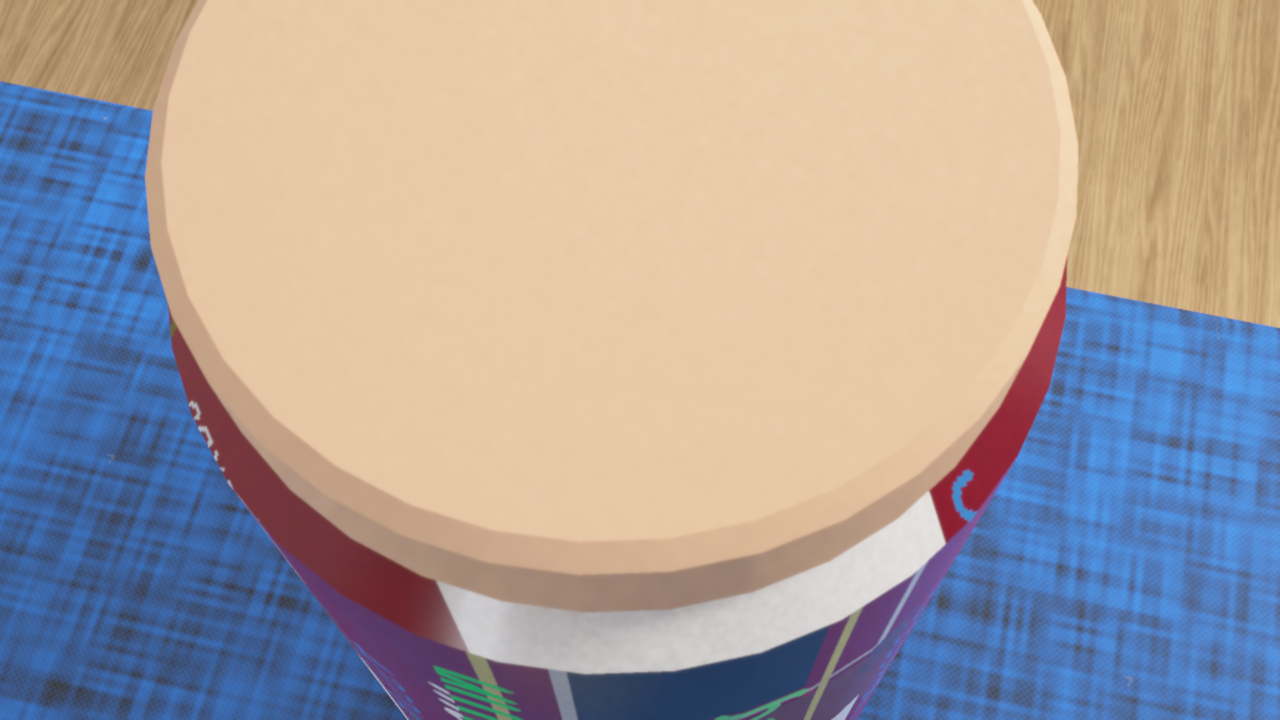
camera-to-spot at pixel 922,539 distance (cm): 13.3
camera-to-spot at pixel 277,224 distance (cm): 12.6
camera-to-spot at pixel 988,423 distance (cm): 13.5
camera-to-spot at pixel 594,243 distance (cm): 12.5
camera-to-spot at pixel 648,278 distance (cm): 12.3
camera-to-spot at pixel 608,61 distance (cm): 13.3
